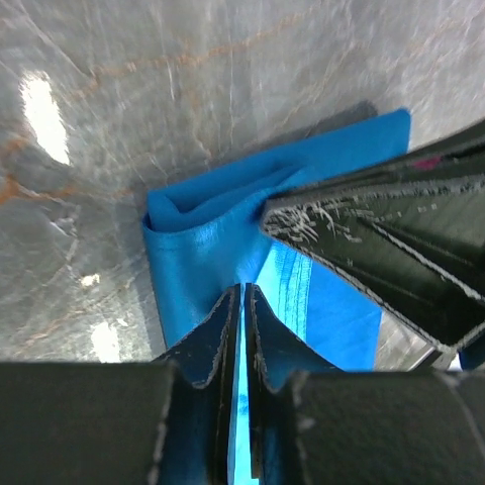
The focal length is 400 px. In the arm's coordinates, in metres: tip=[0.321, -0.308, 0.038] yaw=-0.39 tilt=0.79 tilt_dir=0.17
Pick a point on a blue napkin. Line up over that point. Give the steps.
Blue napkin: at (207, 247)
Where the gripper would land: (230, 286)
Error right in the image ≈ -0.011 m
Error up in the image ≈ 0.021 m
Image right, in the arm's axes = (cos(yaw), sin(yaw)) = (cos(-0.39), sin(-0.39)) = (0.925, -0.380)
Image up, in the arm's axes = (-sin(yaw), cos(yaw)) = (0.380, 0.925)
Move = error right × image right + error up × image up = -0.011 × (0.925, -0.380) + 0.021 × (0.380, 0.925) = (-0.002, 0.024) m
Target = tip + move = (0.321, -0.308) + (-0.002, 0.024) = (0.319, -0.284) m
Length of the move = √((-0.002)² + 0.024²) = 0.024 m
Lined up before moving (within 0.02 m)? 0.024 ≥ 0.02, so no
